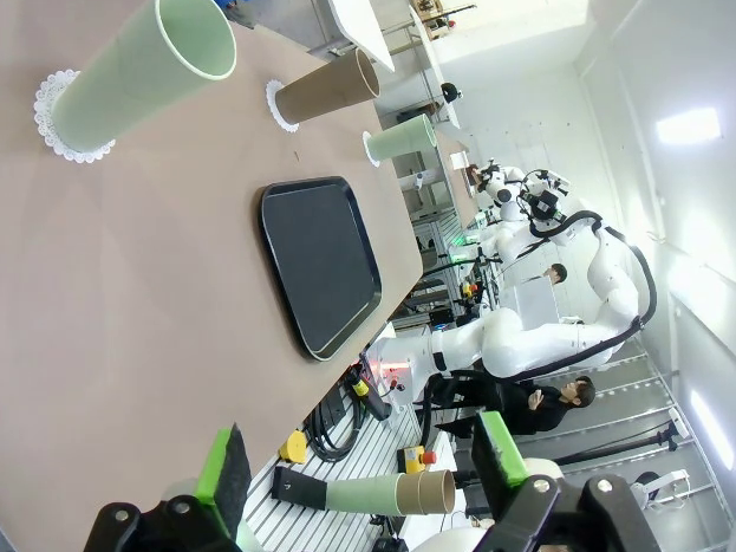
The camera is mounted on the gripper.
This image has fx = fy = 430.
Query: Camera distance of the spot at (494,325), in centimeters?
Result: I'd estimate 105.0 centimeters.
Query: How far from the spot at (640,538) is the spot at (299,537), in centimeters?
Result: Somewhere around 74.8 centimeters.
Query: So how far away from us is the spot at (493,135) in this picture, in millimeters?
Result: Somewhere near 4787 millimeters.
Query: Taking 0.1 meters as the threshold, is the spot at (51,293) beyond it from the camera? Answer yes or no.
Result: yes
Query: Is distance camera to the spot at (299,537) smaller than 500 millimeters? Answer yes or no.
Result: no
